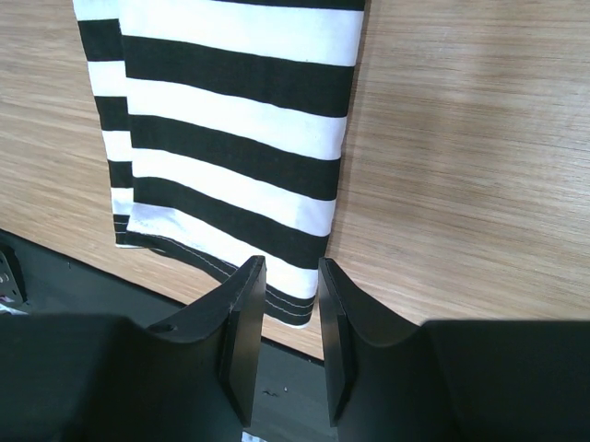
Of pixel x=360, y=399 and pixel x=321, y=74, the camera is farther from pixel x=321, y=74.
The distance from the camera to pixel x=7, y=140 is 28.0cm.
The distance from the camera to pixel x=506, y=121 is 13.0cm.
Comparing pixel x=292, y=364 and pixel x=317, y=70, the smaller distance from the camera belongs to pixel x=317, y=70.
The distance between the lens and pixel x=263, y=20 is 14.4cm.
